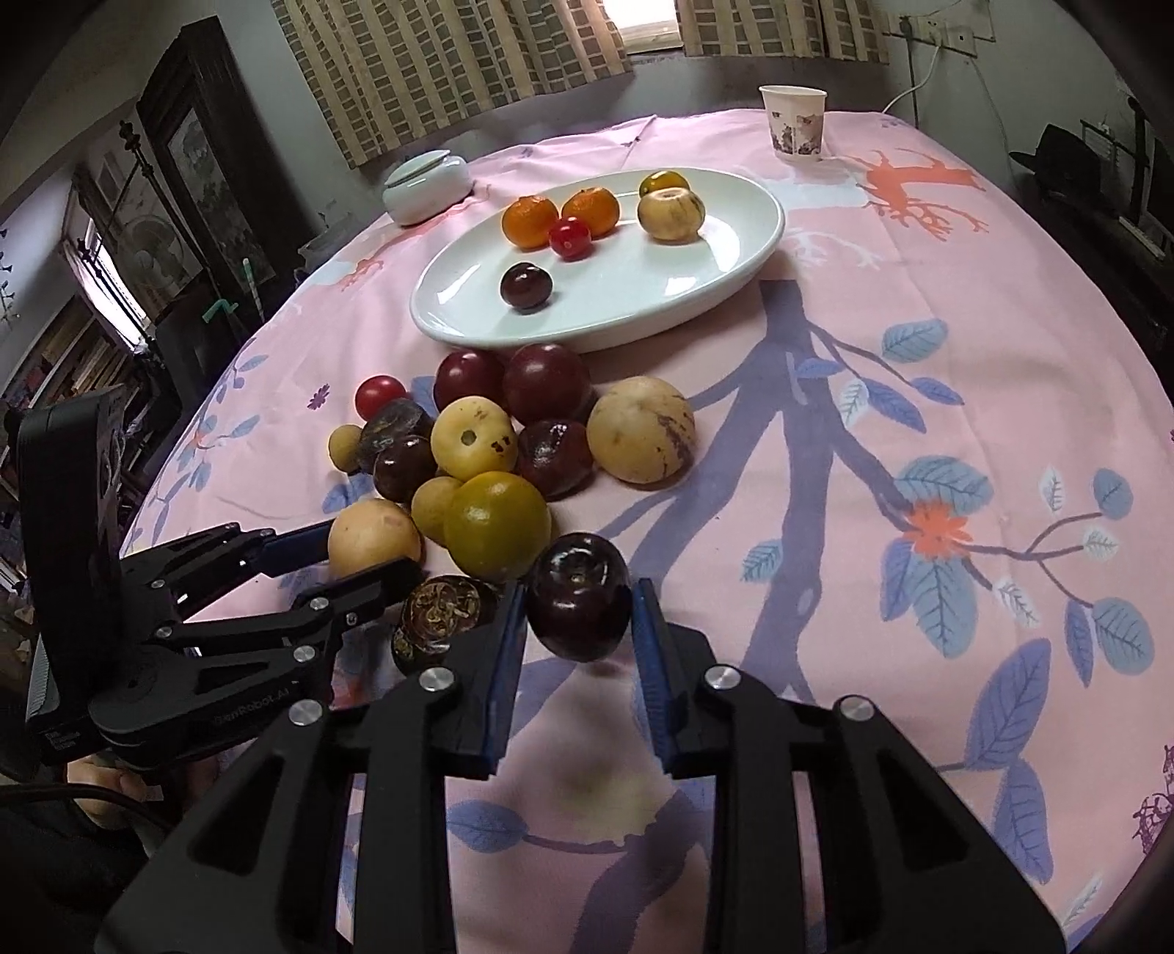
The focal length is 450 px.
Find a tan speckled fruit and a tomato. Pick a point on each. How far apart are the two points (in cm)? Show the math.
Tan speckled fruit: at (642, 432), depth ≈ 15.8 cm
Tomato: at (381, 389), depth ≈ 24.4 cm
Offset in the image plane ≈ 14.4 cm
Depth offset = 24.4 - 15.8 = 8.6 cm
Distance = sqrt(offset in the image plane^2 + depth offset^2) = sqrt(14.4^2 + 8.6^2) = 16.8 cm
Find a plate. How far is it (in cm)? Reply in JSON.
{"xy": [637, 286], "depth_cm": 25.6}
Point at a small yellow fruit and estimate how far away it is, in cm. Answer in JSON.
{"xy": [430, 505], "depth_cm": 17.6}
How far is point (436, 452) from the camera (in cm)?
18.7
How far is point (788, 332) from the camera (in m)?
0.202
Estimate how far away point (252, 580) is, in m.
0.216
